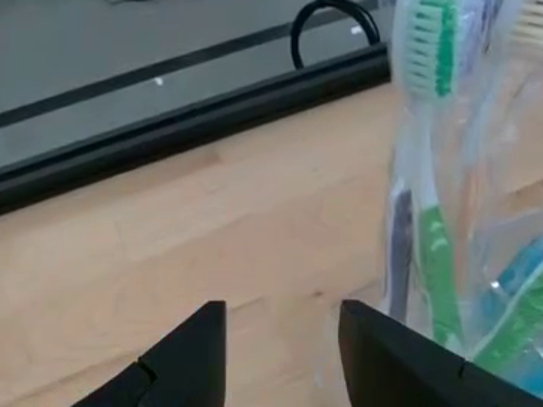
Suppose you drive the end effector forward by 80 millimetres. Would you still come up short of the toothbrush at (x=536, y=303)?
No
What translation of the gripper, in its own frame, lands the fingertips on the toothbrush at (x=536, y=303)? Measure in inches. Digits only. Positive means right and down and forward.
3.5, 0.8, 1.8
